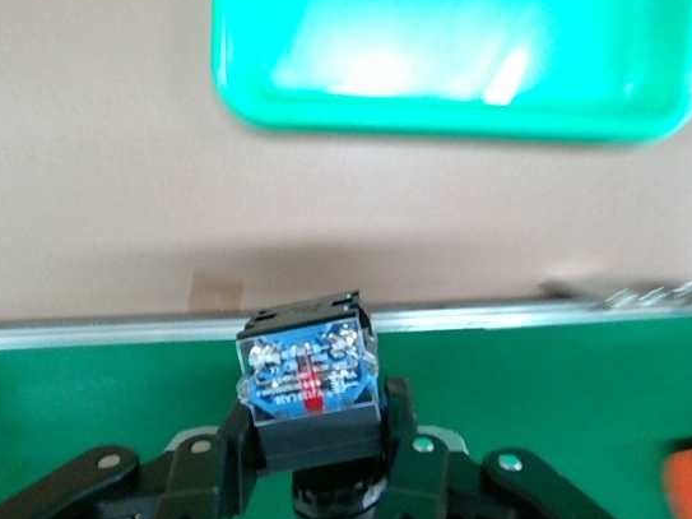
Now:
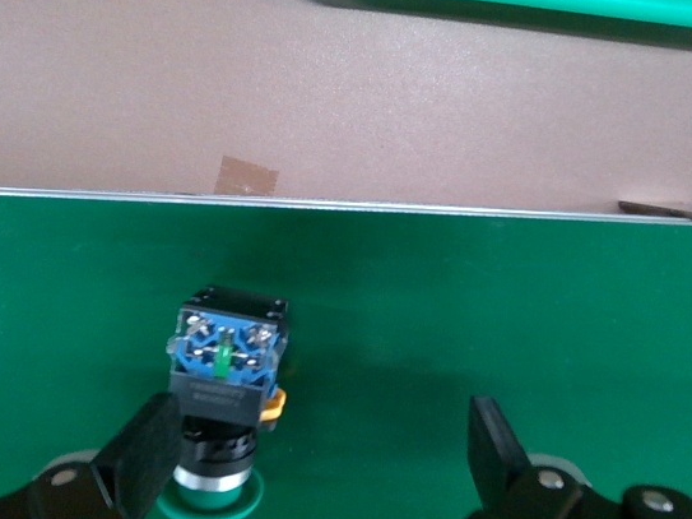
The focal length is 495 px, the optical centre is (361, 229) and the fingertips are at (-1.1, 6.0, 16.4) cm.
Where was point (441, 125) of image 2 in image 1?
[382, 232]
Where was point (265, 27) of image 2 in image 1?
[222, 159]
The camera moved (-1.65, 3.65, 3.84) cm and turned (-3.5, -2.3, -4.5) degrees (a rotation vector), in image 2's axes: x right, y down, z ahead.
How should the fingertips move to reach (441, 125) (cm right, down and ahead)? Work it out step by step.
Same point in image 1: (382, 232)
Lens distortion: small
Corrected for the turn = (382, 232) rotated by (3.5, 2.3, 4.5) degrees = (403, 204)
Parallax in y = 204 − 125 = 79 px
Pixels from centre = 204 − 229 = -25 px
Depth = (focal length × move down − pixels from centre × move ahead) / parallax = (495 × 3.65 − (-25) × 3.84) / 79 = (1806.75 − (-96)) / 79 = 1902.75 / 79 = 24.1 cm
Right of the camera = (x − centre x) × depth / focal length = (441 − 361) × 24.1 / 495 = 3.9 cm
Down from the camera = (y − centre y) × depth / focal length = (125 − 229) × 24.1 / 495 = -5.1 cm
From the fingertips = (right, down, depth) − fingertips = (3.9, -5.1, 24.1) − (-1.1, 6.0, 16.4) = (5.0, -11.1, 7.7) cm
Between the fingers? no
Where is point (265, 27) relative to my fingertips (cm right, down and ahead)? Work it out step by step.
Same point in image 1: (222, 159)
Lens distortion: small
Corrected for the turn = (222, 159) rotated by (3.5, 2.3, 4.5) degrees = (249, 119)
Parallax in y = 119 − 27 = 92 px
Pixels from centre = 119 − 229 = -110 px
Depth = (focal length × move down − pixels from centre × move ahead) / parallax = (495 × 3.65 − (-110) × 3.84) / 92 = (1806.75 − (-422.4)) / 92 = 2229.15 / 92 = 24.2 cm
Right of the camera = (x − centre x) × depth / focal length = (265 − 361) × 24.2 / 495 = -4.7 cm
Down from the camera = (y − centre y) × depth / focal length = (27 − 229) × 24.2 / 495 = -9.9 cm
From the fingertips = (right, down, depth) − fingertips = (-4.7, -9.9, 24.2) − (-1.1, 6.0, 16.4) = (-3.6, -15.9, 7.8) cm
Between the fingers? no
